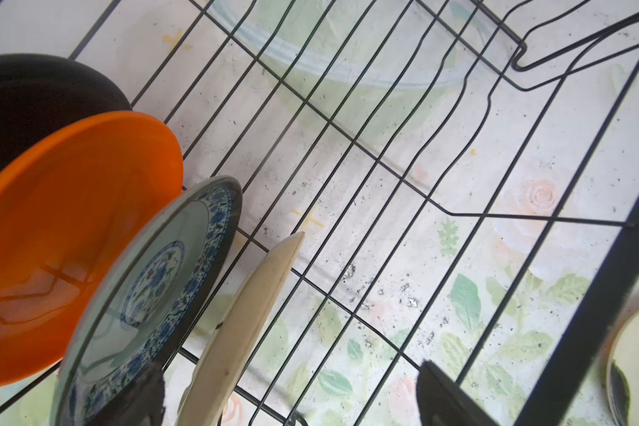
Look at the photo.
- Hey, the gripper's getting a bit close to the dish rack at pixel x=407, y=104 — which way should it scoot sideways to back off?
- left
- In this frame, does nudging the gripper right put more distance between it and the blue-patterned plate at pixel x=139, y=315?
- yes
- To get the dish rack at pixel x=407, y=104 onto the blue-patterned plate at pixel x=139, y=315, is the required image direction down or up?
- down
